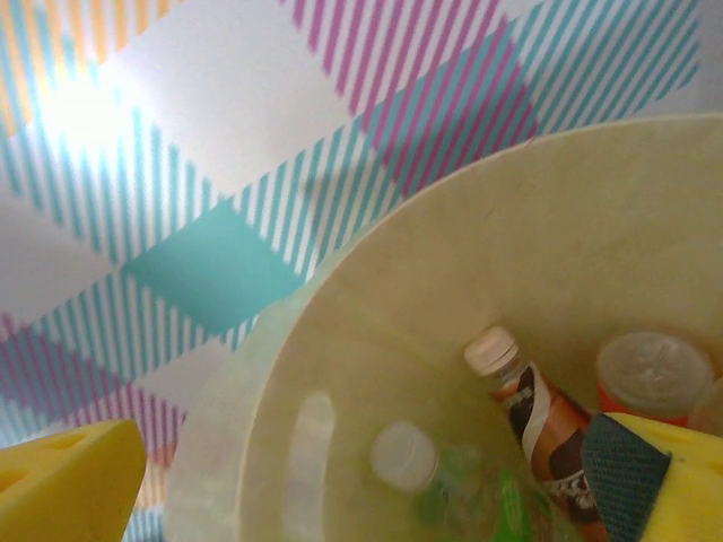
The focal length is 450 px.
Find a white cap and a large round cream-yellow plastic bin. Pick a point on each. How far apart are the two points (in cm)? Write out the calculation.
White cap: pixel (402, 452), depth ≈ 23.5 cm
Large round cream-yellow plastic bin: pixel (578, 236), depth ≈ 22.6 cm
Difference in the image plane ≈ 14.5 cm
Depth difference = 23.5 − 22.6 = 0.9 cm
Distance = √(difference in the image plane² + depth difference²) = √(14.5² + 0.9²) = 14.5 cm
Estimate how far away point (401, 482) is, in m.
0.230
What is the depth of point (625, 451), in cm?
8.0
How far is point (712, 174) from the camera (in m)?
0.177
